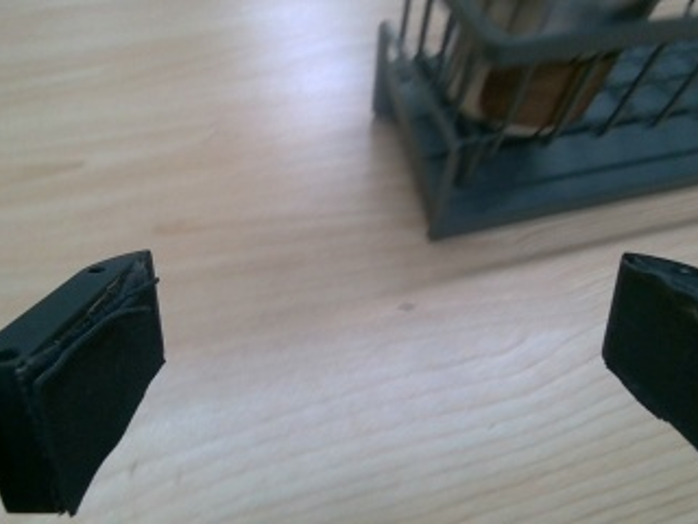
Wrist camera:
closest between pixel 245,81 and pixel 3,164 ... Pixel 3,164
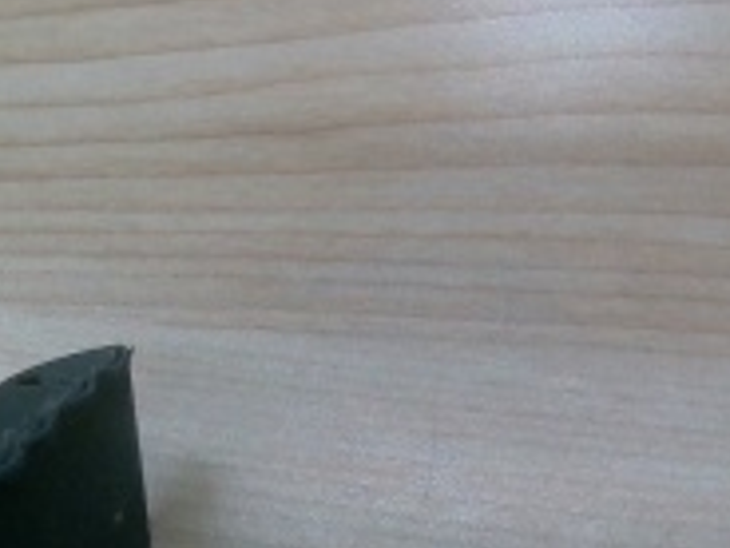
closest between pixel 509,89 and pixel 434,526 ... Pixel 434,526
